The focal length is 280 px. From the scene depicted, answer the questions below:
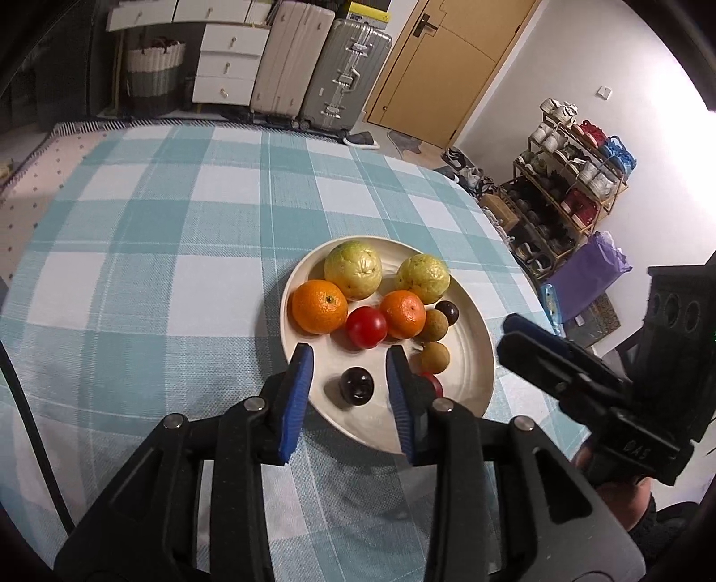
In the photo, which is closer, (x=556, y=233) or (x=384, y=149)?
(x=556, y=233)

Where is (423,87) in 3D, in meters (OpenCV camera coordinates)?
(0.579, -1.543, 1.769)

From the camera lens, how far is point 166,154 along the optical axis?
0.879 feet

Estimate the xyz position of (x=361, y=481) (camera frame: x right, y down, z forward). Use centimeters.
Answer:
(0.7, 13.5, 14.9)

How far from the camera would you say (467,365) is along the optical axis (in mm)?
236

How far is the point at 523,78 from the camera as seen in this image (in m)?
1.485

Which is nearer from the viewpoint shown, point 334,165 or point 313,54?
point 334,165

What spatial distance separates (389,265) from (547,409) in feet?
0.883

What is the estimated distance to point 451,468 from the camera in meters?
0.052

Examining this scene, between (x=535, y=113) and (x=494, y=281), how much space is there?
2104 millimetres

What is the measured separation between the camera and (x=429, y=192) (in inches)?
17.61

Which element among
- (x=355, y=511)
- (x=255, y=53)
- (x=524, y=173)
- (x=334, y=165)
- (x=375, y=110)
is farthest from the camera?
(x=375, y=110)

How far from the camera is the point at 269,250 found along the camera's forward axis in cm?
24.2

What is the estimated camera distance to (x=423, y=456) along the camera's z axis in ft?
0.216

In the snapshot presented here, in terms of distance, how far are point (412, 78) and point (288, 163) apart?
2032 mm

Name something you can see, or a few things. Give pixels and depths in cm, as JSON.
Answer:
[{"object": "teal-and-white checked tablecloth", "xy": [148, 251], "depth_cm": 18.9}]

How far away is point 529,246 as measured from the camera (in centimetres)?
143.6

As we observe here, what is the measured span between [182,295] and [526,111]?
8.048ft
